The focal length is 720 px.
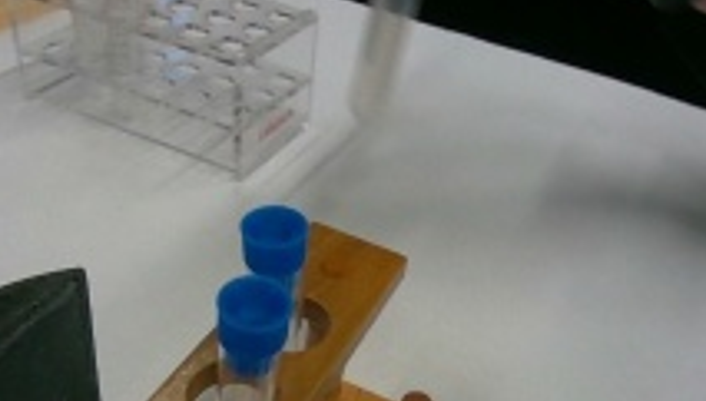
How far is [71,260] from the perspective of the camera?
13.28 inches

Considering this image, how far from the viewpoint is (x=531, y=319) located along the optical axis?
337 mm

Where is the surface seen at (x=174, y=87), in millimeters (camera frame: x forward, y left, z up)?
(388, 94, 58)

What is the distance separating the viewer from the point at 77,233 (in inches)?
13.88

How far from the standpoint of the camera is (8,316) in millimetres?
71

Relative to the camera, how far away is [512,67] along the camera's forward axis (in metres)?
0.57

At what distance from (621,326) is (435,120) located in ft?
0.65

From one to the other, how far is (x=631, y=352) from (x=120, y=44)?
0.31 meters

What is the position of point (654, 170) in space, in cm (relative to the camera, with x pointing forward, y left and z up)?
(46.5, -19.6, 1.9)

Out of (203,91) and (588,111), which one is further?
(588,111)

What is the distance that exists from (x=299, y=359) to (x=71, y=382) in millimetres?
113

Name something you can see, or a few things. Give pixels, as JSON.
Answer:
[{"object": "clear rack", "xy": [203, 57]}]

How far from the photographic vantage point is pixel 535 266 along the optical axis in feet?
1.22

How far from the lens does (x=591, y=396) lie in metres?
0.30

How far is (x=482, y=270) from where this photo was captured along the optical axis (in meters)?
0.36

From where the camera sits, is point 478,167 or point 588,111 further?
point 588,111

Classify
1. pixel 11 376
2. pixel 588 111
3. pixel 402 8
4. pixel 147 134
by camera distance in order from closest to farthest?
pixel 11 376 → pixel 402 8 → pixel 147 134 → pixel 588 111

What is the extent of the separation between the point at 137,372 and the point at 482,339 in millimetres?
150
